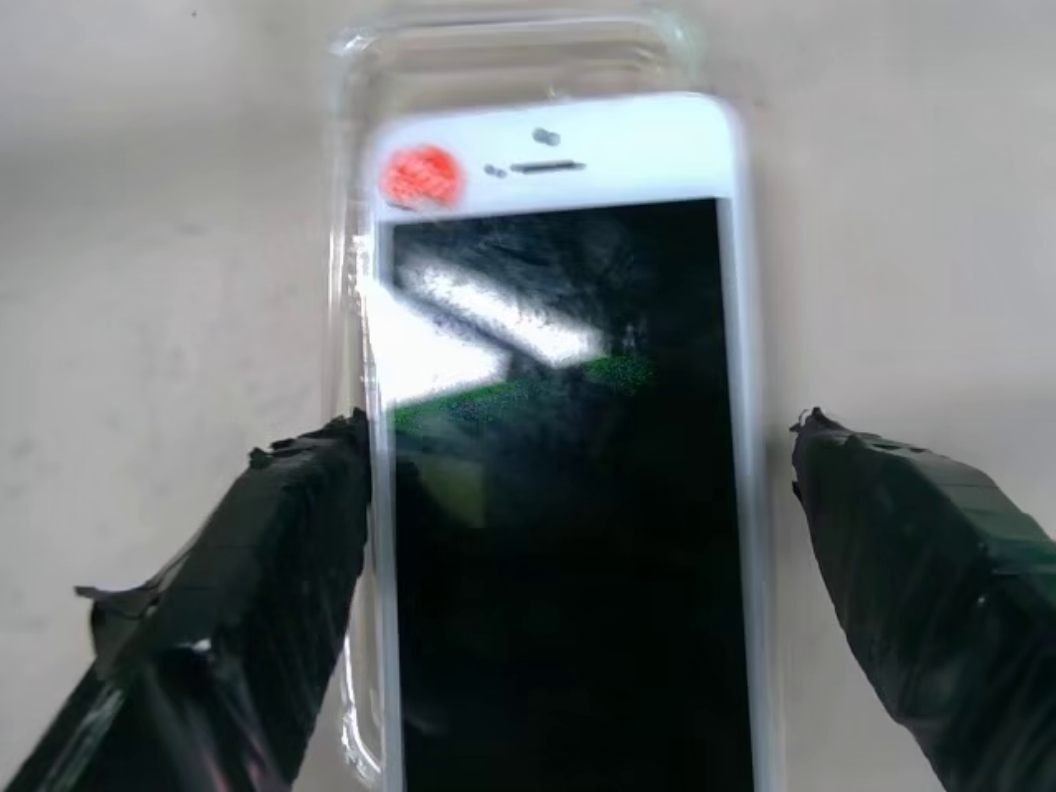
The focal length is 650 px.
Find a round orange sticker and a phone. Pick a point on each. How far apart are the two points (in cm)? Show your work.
Round orange sticker: at (423, 174), depth ≈ 9.5 cm
Phone: at (563, 395), depth ≈ 9.3 cm
Difference in the image plane ≈ 3.8 cm
Depth difference = 9.5 - 9.3 = 0.2 cm
Total distance = √(difference in the image plane² + depth difference²) = √(3.8² + 0.2²) = 3.8 cm
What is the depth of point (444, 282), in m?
0.10
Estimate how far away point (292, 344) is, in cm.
10.4
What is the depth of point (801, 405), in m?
0.10
